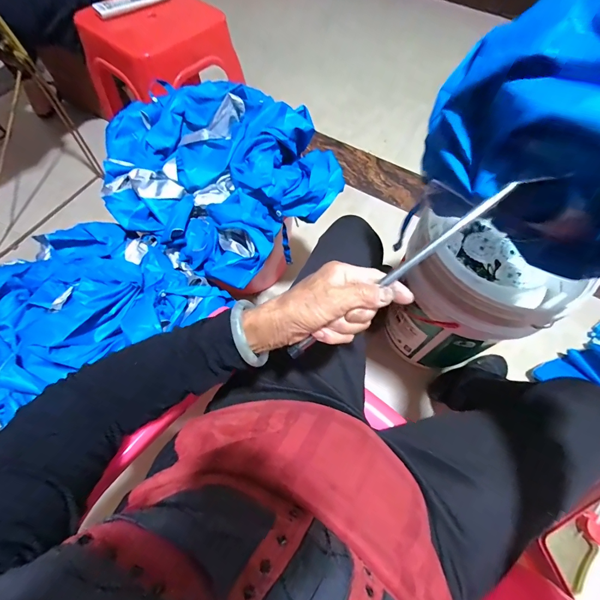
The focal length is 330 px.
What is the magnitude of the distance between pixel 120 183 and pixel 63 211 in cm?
68.2

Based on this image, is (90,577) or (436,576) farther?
(436,576)

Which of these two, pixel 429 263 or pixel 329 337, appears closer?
pixel 329 337

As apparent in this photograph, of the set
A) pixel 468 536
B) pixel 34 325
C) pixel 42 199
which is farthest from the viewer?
pixel 42 199

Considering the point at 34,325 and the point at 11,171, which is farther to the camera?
the point at 11,171

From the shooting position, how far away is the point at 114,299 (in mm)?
468

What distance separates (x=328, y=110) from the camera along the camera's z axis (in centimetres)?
144.1

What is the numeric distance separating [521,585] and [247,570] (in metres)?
0.324

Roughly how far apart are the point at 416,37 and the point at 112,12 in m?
1.113

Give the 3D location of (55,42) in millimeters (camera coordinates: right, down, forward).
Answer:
(-794, -837, 1072)

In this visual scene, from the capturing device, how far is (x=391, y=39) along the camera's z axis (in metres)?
1.357

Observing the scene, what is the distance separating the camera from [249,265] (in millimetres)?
568

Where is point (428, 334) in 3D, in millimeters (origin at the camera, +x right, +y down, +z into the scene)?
(292, 77, 748)

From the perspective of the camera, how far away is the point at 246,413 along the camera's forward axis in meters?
0.374

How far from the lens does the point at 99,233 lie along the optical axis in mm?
596

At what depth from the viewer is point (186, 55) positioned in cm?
78.2

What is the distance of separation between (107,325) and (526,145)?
1.732 ft

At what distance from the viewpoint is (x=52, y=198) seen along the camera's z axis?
1.101 m

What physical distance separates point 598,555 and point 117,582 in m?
0.636

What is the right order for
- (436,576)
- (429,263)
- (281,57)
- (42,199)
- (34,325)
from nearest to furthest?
(436,576) < (34,325) < (429,263) < (42,199) < (281,57)

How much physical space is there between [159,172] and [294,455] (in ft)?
1.732

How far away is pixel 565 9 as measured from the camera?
0.242 metres

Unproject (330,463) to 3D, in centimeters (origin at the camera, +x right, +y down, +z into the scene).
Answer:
(2.9, 15.4, 31.1)
